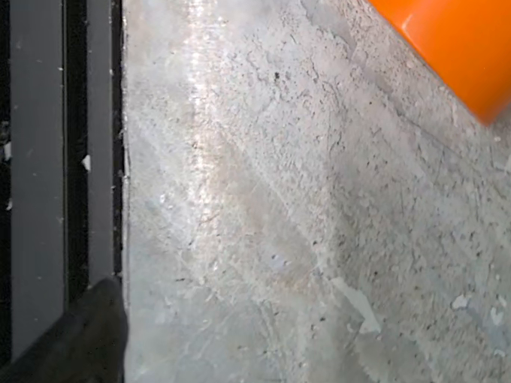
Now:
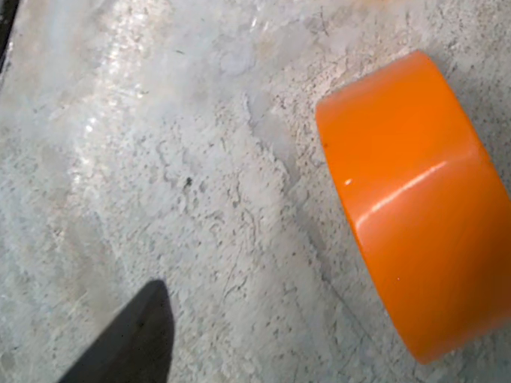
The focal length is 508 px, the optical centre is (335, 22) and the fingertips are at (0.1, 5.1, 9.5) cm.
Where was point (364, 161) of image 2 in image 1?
out of view
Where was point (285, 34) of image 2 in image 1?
out of view
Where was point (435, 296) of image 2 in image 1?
[486, 71]
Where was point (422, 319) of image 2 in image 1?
[480, 88]
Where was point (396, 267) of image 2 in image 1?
[451, 56]
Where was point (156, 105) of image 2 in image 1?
[237, 27]
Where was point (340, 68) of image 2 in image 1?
out of view
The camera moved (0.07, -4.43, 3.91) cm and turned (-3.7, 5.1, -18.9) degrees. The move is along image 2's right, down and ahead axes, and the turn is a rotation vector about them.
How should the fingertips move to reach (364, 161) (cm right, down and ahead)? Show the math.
Match in image 1: out of view, so can't triangulate
Estimated depth: about 11.0 cm
Right of the camera: about 0.6 cm
Down from the camera: about 2.8 cm
Offset = (right, down, depth) - fingertips = (0.6, 2.8, 11.0) - (0.1, 5.1, 9.5) = (0.5, -2.3, 1.5) cm
Between the fingers? no
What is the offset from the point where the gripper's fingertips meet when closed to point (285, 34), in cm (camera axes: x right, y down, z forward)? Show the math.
Match in image 1: out of view, so can't triangulate
Estimated depth: about 13.6 cm
Right of the camera = (x - centre x) * depth / focal length = (285 - 335) * 13.6 / 508 = -1.3 cm
Down from the camera = (y - centre y) * depth / focal length = (34 - 22) * 13.6 / 508 = 0.3 cm
Offset = (right, down, depth) - fingertips = (-1.3, 0.3, 13.6) - (0.1, 5.1, 9.5) = (-1.4, -4.8, 4.1) cm
Between the fingers? no
